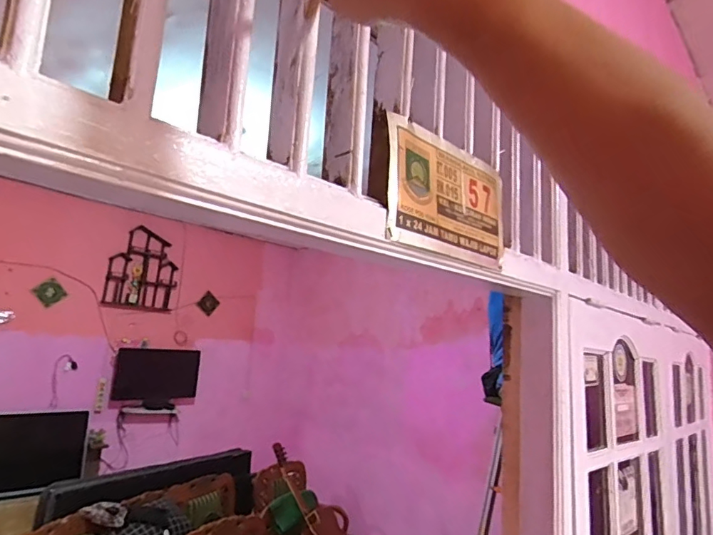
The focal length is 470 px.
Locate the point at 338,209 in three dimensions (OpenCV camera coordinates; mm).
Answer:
(-17, -54, 440)

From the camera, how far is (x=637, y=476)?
1033mm

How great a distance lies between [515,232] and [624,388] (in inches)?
22.47

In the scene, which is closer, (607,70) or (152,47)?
(607,70)

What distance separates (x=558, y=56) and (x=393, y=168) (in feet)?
0.902

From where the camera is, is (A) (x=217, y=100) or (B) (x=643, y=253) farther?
(A) (x=217, y=100)

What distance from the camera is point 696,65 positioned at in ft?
7.492

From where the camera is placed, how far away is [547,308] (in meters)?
0.790

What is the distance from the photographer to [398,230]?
486 millimetres

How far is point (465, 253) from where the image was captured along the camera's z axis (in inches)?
22.89

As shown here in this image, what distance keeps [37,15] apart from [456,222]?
436mm

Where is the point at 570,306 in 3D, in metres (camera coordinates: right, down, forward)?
(0.373, 0.067, 0.816)

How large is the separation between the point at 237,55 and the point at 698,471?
1.797 metres

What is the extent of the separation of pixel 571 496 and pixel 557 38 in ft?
2.480

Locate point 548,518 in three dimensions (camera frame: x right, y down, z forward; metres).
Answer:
(0.305, 0.397, 0.745)

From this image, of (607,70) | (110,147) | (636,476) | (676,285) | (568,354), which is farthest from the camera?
(636,476)

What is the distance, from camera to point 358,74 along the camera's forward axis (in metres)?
0.482

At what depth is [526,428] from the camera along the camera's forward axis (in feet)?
2.497

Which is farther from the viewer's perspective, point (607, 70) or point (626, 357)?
point (626, 357)

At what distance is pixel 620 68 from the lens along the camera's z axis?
0.220 metres

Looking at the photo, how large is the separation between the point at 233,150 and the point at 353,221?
0.445 feet

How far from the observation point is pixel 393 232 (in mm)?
484

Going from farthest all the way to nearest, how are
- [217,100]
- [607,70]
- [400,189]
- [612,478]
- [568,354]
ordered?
1. [612,478]
2. [568,354]
3. [400,189]
4. [217,100]
5. [607,70]
